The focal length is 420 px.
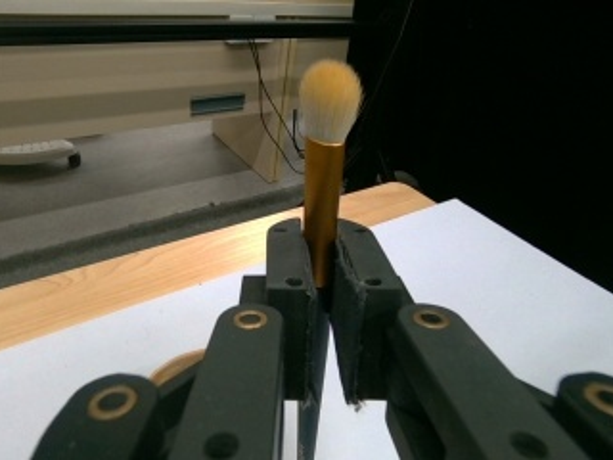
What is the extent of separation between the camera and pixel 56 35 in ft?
2.68

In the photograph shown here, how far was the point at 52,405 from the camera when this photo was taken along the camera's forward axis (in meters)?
0.28

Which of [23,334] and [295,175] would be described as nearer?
[23,334]

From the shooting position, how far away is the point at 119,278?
41.6cm

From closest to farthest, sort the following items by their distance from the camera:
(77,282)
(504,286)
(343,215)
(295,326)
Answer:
1. (295,326)
2. (77,282)
3. (504,286)
4. (343,215)

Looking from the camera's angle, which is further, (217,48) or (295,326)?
(217,48)

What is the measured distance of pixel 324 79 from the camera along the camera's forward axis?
0.267 feet

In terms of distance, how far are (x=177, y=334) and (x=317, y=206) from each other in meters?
0.29

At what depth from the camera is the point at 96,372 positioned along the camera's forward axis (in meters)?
0.31

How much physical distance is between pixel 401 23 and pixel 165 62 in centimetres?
74.5

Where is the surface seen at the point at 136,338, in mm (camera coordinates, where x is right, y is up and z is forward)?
(-142, -91, 338)

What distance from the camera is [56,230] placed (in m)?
1.38

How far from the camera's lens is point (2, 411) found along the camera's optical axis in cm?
27.1

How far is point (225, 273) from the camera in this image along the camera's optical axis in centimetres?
44.5

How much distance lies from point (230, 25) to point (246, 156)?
0.91m

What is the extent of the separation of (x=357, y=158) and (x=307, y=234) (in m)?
1.50

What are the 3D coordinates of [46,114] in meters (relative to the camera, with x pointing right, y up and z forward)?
(-0.780, 0.349, 1.185)
